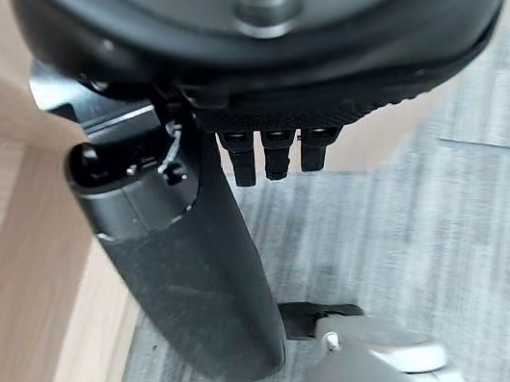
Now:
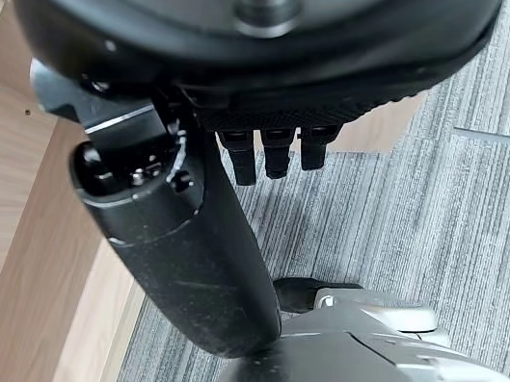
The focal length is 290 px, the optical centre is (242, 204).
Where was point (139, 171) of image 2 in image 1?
moved
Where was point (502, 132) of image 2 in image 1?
[485, 141]
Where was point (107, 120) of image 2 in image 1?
on the gripper
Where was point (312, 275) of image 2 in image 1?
[309, 298]
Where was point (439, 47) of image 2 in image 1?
on the gripper
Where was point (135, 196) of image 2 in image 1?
moved
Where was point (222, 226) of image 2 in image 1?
on the gripper
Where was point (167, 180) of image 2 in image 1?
moved
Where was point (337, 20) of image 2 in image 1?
on the gripper
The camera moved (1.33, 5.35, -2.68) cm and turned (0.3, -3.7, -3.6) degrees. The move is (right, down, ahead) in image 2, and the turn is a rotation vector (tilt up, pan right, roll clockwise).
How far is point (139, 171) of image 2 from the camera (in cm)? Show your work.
Same point in image 1: it moved, so can't triangulate
Depth ≈ 7.5 cm
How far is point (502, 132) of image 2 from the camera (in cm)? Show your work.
Same point in image 1: (485, 141)
Lens distortion: small
Without the rotation = (485, 141) rotated by (-0.3, 3.7, 3.6) degrees = (522, 156)
Parallax in y = 156 − 132 = 24 px
Pixels from centre = 156 − 204 = -48 px
Depth = (focal length × move down − pixels from centre × move ahead) ÷ parallax = (290 × 5.35 − (-48) × (-2.68)) ÷ 24 = (1551.5 − 128.64) ÷ 24 = 1422.86 ÷ 24 = 59.3 cm
